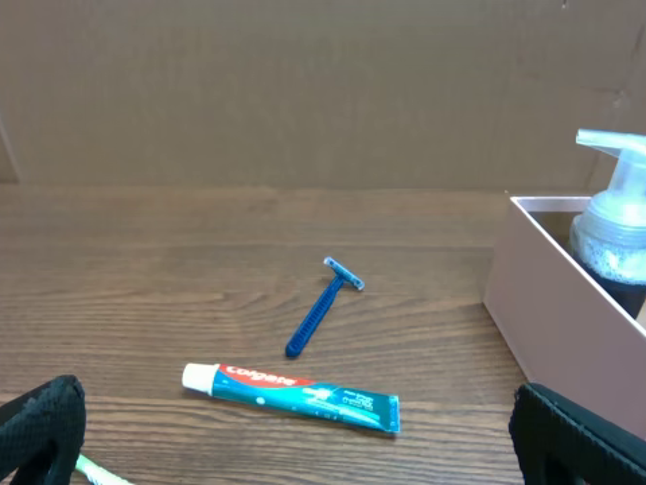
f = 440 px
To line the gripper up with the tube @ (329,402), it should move 0.017 meters to the right and 0.141 meters down.
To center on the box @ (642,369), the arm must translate right.
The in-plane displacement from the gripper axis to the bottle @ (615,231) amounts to 0.190 meters to the right and 0.036 meters down.
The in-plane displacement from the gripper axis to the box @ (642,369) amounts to 0.161 meters to the right and 0.071 meters down.
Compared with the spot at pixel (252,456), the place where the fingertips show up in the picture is higher.
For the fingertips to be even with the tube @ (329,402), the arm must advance 0.135 meters.
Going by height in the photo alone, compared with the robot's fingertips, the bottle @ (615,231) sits higher.
